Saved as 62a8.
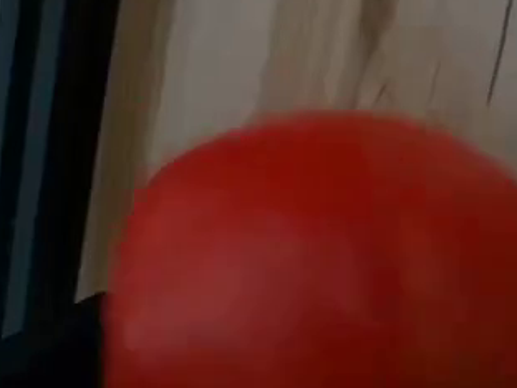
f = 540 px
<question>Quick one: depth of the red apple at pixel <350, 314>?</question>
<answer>63 mm</answer>
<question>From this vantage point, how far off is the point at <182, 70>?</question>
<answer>132 mm</answer>
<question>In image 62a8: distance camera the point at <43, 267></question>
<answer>138 mm</answer>
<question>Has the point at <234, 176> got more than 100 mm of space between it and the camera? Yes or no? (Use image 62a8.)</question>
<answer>No</answer>
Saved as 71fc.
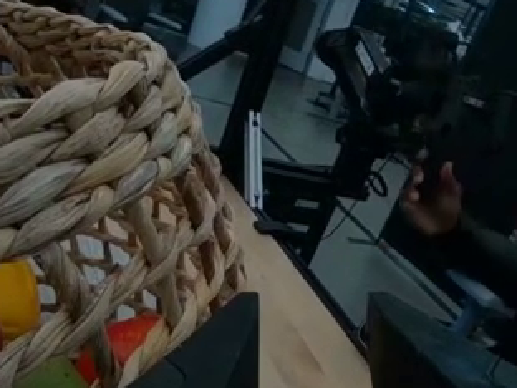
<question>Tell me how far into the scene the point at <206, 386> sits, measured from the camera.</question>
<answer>65 mm</answer>
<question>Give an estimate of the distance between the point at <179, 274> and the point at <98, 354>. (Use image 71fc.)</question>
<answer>33 mm</answer>
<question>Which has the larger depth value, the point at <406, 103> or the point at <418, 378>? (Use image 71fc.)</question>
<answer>The point at <406, 103></answer>
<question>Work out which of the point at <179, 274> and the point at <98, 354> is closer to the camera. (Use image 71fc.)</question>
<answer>The point at <98, 354></answer>
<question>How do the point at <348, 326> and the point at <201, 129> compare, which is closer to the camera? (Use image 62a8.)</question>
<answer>The point at <348, 326></answer>
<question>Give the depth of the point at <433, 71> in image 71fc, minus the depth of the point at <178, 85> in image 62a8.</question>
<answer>494 mm</answer>
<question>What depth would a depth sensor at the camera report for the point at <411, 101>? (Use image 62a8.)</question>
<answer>115 mm</answer>
